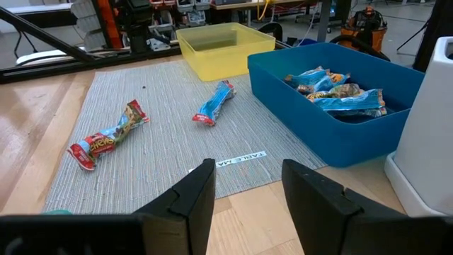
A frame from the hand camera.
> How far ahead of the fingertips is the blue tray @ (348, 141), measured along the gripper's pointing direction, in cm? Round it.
approximately 12 centimeters
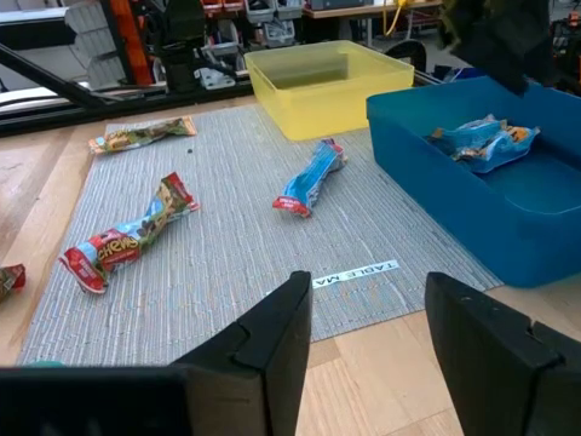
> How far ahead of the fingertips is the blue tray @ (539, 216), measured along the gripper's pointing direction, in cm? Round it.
approximately 12 centimeters
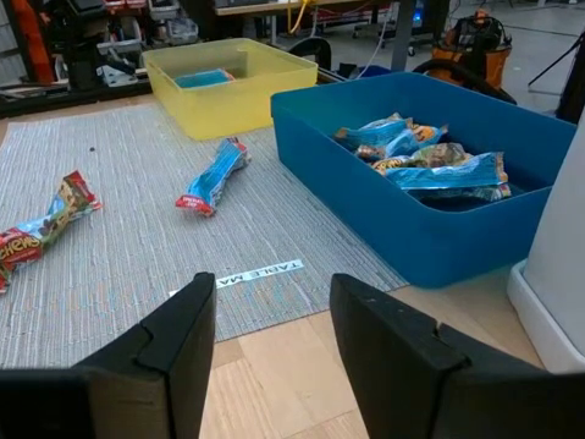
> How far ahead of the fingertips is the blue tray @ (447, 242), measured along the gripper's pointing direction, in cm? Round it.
approximately 12 centimeters
